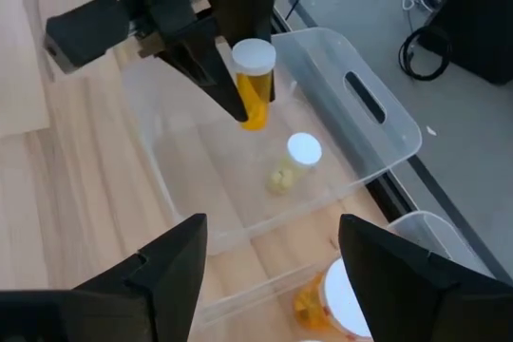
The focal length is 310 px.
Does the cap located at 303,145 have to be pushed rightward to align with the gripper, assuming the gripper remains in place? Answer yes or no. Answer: No
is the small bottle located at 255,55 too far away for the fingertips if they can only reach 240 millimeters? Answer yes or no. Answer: No
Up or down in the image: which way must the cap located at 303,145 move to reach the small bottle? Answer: Up
